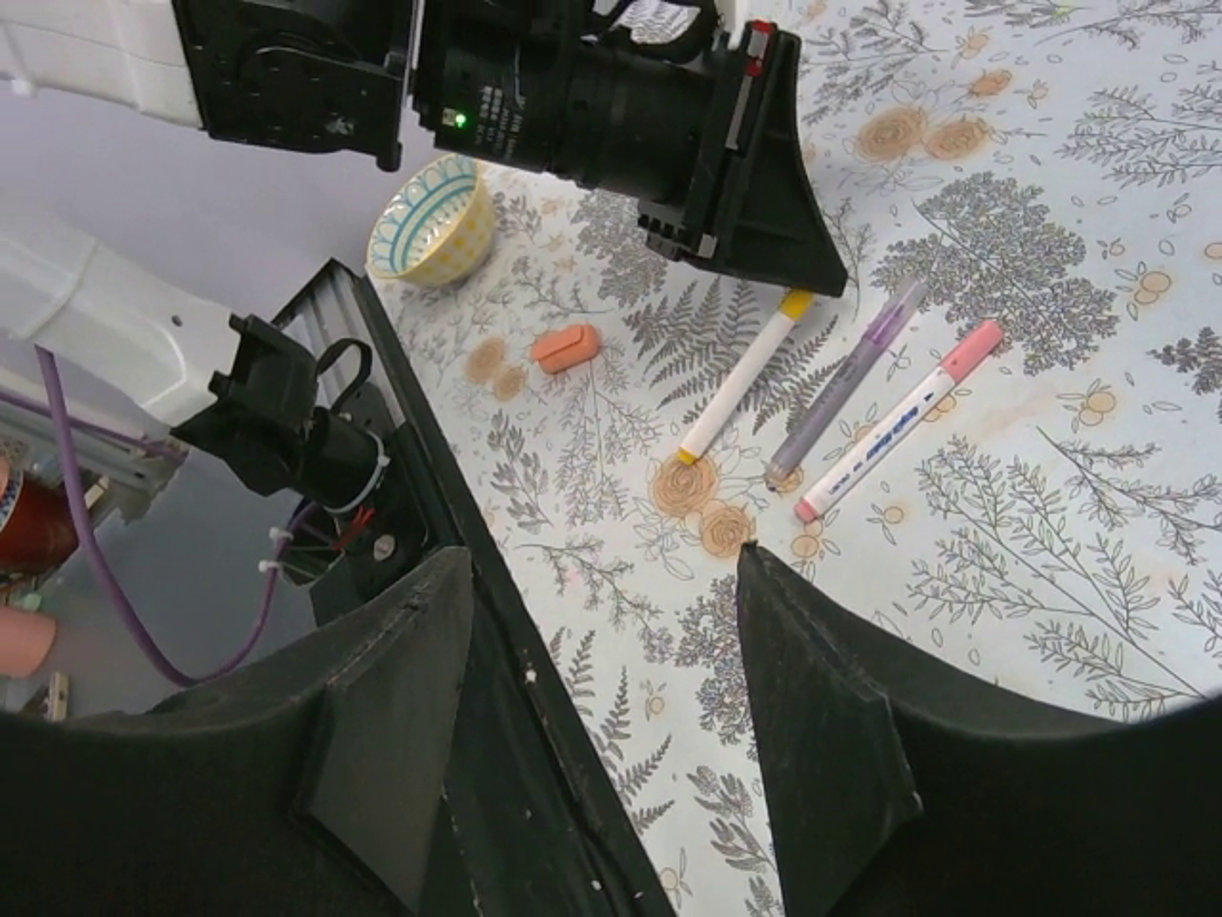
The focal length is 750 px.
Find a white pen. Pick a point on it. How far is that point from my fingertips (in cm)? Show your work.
Where the fingertips would meet: pixel (604, 563), depth ≈ 14.9 cm
White pen: pixel (982, 342), depth ≈ 33.5 cm
Ahead = object depth − fingertip depth = 33.5 − 14.9 = 18.6 cm
Right of the fingertips ≈ 16.8 cm
Down from the fingertips ≈ -7.5 cm
Straight-line distance = √(ahead² + right² + down²) = √(18.6² + 16.8² + (-7.5)²) = 26.2 cm
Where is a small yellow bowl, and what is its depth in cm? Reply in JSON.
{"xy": [430, 224], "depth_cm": 63.7}
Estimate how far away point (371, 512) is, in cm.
53.3
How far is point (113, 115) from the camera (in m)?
0.608
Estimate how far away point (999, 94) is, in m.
0.402
